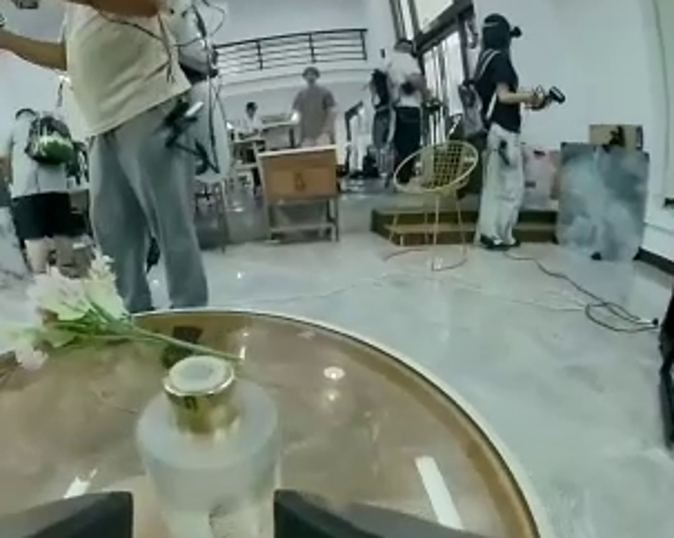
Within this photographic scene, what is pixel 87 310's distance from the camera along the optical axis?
0.303m

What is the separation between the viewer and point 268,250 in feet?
8.874

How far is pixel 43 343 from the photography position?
265 mm

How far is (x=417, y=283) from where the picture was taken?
1.840 m

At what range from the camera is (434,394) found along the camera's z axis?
0.889 ft

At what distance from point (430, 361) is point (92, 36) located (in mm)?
1457

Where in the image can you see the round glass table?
(479, 434)

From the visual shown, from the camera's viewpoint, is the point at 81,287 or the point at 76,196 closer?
the point at 81,287

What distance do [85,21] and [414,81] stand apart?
3142mm

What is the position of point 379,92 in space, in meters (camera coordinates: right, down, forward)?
(0.517, -1.821, 3.551)

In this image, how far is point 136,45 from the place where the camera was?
79.9cm

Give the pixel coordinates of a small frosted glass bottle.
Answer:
[205,452]

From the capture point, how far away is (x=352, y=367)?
0.326 meters

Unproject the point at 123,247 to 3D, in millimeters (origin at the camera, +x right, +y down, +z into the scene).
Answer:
(-742, -99, 1034)

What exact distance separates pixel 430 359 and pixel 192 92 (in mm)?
1156

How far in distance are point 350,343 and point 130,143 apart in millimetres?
940

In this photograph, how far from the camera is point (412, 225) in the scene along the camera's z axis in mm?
2721

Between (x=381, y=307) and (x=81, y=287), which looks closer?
(x=81, y=287)

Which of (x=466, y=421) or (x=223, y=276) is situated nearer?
(x=466, y=421)
